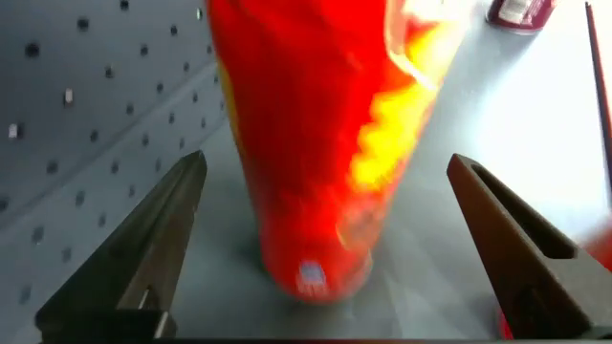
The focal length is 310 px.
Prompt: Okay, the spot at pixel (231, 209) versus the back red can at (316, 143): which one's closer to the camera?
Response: the back red can at (316, 143)

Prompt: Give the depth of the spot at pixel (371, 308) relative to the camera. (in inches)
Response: 7.1 in

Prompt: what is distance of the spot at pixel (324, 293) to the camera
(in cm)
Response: 17.5 cm

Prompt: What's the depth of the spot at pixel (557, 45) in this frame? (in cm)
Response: 34.2 cm

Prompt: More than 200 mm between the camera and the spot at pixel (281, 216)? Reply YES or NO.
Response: NO

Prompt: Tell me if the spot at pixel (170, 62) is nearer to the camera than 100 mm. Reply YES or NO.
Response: NO

